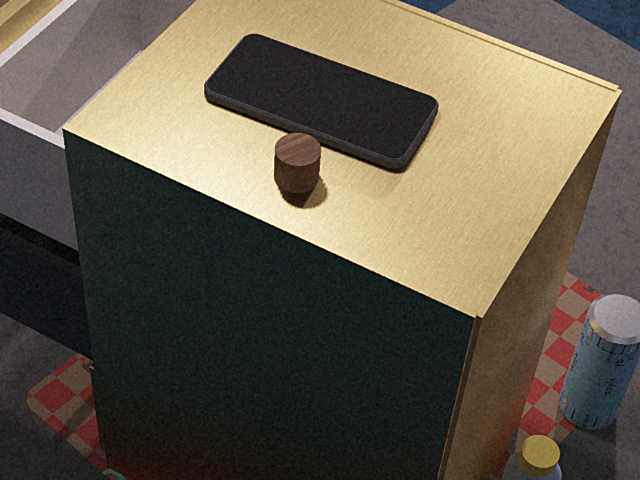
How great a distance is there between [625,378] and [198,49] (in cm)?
47.9

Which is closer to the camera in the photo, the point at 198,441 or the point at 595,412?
the point at 198,441

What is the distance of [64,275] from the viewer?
93.2 centimetres

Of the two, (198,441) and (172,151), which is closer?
(172,151)

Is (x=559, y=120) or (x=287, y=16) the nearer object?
(x=559, y=120)

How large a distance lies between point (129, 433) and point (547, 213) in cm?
42.2

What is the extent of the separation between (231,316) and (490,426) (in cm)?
23.7

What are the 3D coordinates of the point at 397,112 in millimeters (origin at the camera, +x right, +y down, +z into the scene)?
(49, -80, 807)

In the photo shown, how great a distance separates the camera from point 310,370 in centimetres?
83.1

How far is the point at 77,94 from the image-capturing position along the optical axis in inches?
38.55

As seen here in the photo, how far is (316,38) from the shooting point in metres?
0.864

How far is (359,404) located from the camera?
82.8 centimetres

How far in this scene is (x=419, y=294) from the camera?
72.3 centimetres

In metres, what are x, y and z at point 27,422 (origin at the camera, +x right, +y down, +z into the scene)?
(-0.255, 0.159, 1.116)

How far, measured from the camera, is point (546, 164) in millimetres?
795

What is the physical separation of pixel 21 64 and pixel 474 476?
461mm

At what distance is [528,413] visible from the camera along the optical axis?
115.0 cm
